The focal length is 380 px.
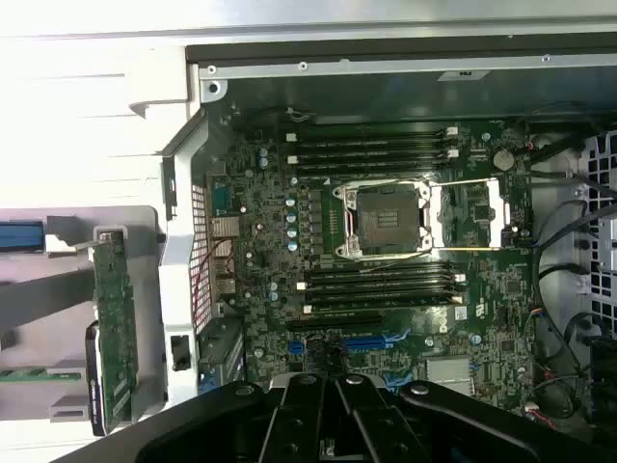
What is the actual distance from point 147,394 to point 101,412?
2.41 inches

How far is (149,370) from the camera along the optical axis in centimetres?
37.2

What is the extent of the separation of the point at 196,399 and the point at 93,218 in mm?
332

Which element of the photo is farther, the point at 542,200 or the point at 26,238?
the point at 542,200

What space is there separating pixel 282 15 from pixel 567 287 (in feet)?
1.293

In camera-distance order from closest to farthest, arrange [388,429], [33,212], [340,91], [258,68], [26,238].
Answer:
[388,429] → [258,68] → [340,91] → [26,238] → [33,212]

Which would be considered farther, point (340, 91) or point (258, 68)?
point (340, 91)

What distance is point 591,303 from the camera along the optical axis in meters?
0.377

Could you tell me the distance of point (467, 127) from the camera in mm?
360

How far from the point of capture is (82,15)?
36.3cm

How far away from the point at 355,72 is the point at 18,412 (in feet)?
1.424

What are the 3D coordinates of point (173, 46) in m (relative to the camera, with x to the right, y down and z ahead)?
(-0.072, -0.101, 0.202)

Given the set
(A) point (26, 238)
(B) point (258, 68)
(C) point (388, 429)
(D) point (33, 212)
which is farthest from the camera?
(D) point (33, 212)

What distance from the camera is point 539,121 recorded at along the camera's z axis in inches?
14.47

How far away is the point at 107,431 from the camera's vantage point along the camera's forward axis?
0.984 feet

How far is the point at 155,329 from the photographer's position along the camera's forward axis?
0.373 m

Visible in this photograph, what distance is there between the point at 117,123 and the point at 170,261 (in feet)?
0.753

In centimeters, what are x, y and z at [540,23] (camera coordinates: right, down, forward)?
(22.6, -20.6, 36.4)

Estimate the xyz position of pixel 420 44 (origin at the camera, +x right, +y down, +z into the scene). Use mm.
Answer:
(62, -105, 208)

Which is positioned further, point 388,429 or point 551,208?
point 551,208

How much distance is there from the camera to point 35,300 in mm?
282

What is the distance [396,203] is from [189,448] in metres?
0.306

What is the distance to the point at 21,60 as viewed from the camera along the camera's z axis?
36.4cm
